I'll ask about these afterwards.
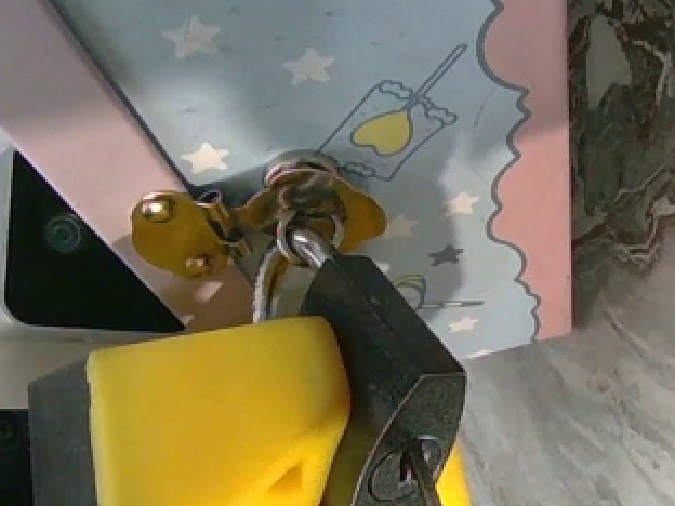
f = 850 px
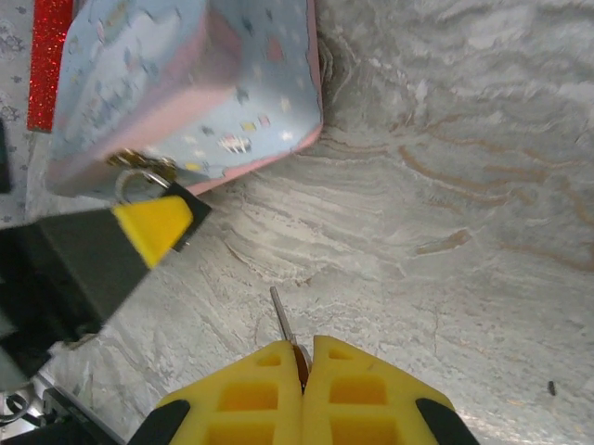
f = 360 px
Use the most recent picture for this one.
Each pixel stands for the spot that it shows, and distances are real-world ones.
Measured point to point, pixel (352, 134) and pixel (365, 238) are 55 mm apart.
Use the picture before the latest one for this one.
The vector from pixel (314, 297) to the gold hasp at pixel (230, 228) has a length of 22 mm.
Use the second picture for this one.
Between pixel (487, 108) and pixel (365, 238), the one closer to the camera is pixel (487, 108).
